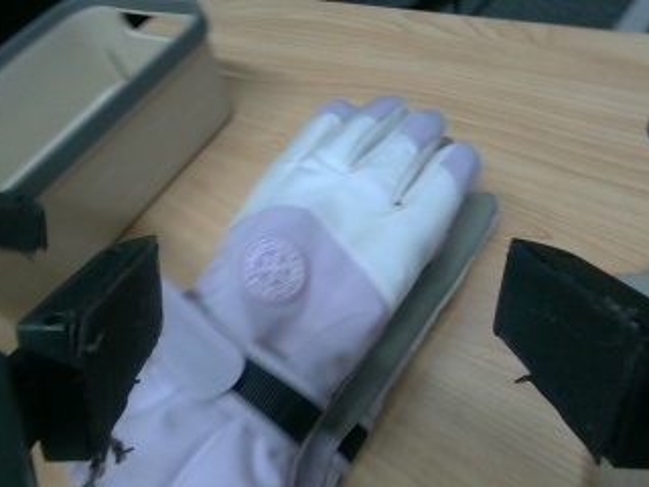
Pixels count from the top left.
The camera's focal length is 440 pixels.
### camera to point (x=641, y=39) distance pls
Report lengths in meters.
Point (x=641, y=39) lies at roughly 0.321 m from the camera.

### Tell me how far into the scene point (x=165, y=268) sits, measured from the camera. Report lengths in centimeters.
Point (x=165, y=268) lies at roughly 29.3 cm from the camera.

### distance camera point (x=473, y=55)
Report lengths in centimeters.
Point (x=473, y=55) is at a depth of 35.1 cm.

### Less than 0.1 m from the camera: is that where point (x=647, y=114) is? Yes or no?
no

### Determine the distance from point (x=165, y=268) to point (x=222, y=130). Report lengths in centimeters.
The straight-line distance between point (x=165, y=268) and point (x=222, y=130) is 13.6 cm.

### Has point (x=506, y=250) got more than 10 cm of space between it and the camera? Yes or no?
yes

